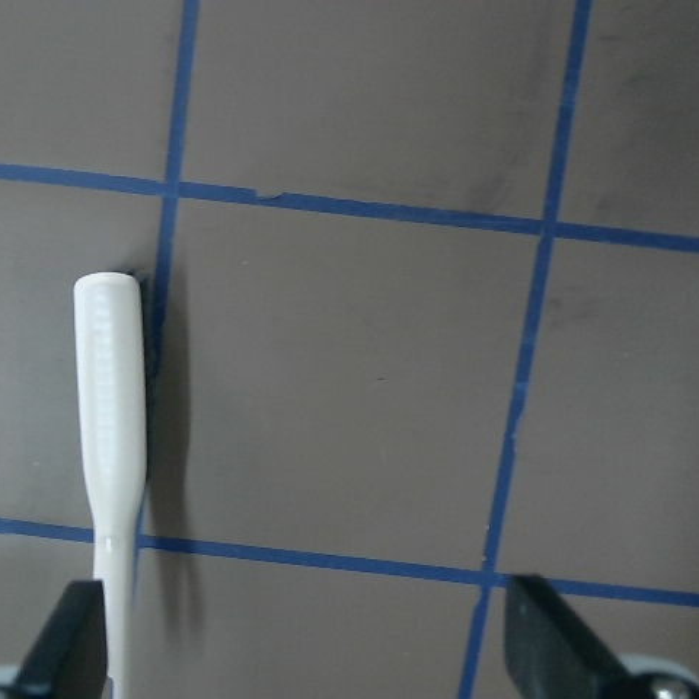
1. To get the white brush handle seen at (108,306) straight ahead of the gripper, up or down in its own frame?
You'd move up.
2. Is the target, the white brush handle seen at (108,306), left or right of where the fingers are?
Left, judging by the image.
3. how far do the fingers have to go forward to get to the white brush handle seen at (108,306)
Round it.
24cm or so.
